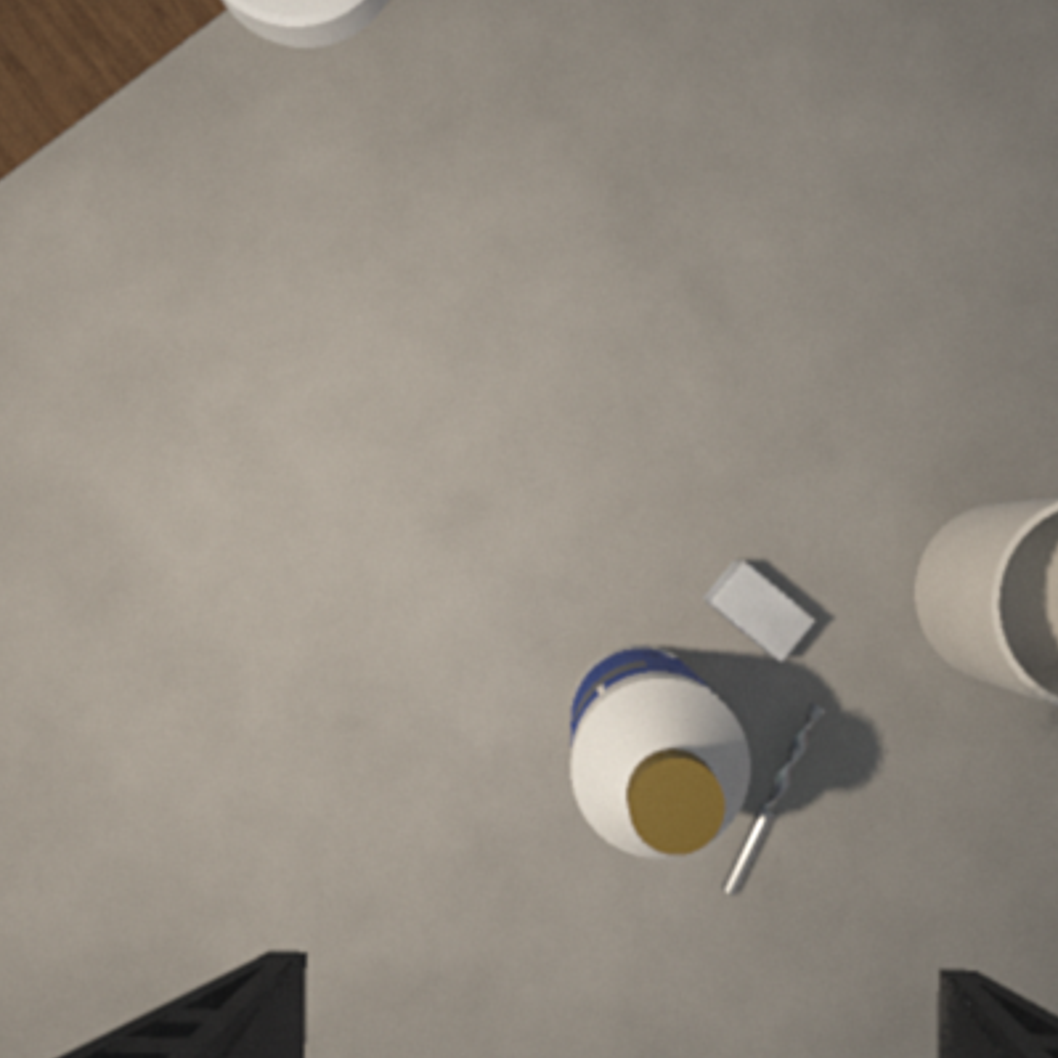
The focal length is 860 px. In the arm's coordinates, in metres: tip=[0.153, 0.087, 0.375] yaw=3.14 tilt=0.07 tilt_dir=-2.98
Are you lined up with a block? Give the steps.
Block: pixel (759, 608)
Where the gripper would land: (579, 644)
Error right in the picture: about 0.081 m
Error up in the picture: about 0.021 m
Picture right, in the arm's axes = (cos(yaw), sin(yaw)) = (cos(3.14), sin(3.14)) = (-1.000, 0.002)
Picture up, in the arm's axes = (-sin(yaw), cos(yaw)) = (-0.002, -1.000)
Move = error right * picture right + error up * picture up = 0.081 * (-1.000, 0.002) + 0.021 * (-0.002, -1.000) = (-0.081, -0.021) m
Target = tip + move = (0.153, 0.087) + (-0.081, -0.021) = (0.072, 0.066) m
Distance to move = sqrt((-0.081)^2 + (-0.021)^2) = 0.084 m
Lined up (within 0.02 m)? 0.084 >= 0.02, so no
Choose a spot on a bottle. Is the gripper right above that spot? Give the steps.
Bottle: pixel (656, 749)
Where the gripper would land: (579, 644)
Error right in the picture: about 0.024 m
Error up in the picture: about -0.018 m
Picture right, in the arm's axes = (cos(yaw), sin(yaw)) = (cos(3.14), sin(3.14)) = (-1.000, 0.002)
Picture up, in the arm's axes = (-sin(yaw), cos(yaw)) = (-0.002, -1.000)
Move = error right * picture right + error up * picture up = 0.024 * (-1.000, 0.002) + (-0.018) * (-0.002, -1.000) = (-0.024, 0.018) m
Target = tip + move = (0.153, 0.087) + (-0.024, 0.018) = (0.129, 0.105) m
Distance to move = sqrt((-0.024)^2 + 0.018^2) = 0.030 m
Lined up (within 0.02 m)? 0.030 >= 0.02, so no
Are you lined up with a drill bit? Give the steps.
Drill bit: pixel (767, 807)
Where the gripper would land: (579, 644)
Error right in the picture: about 0.091 m
Error up in the picture: about -0.075 m
Picture right, in the arm's axes = (cos(yaw), sin(yaw)) = (cos(3.14), sin(3.14)) = (-1.000, 0.002)
Picture up, in the arm's axes = (-sin(yaw), cos(yaw)) = (-0.002, -1.000)
Move = error right * picture right + error up * picture up = 0.091 * (-1.000, 0.002) + (-0.075) * (-0.002, -1.000) = (-0.091, 0.075) m
Target = tip + move = (0.153, 0.087) + (-0.091, 0.075) = (0.062, 0.162) m
Distance to move = sqrt((-0.091)^2 + 0.075^2) = 0.118 m
Lined up (within 0.02 m)? 0.118 >= 0.02, so no
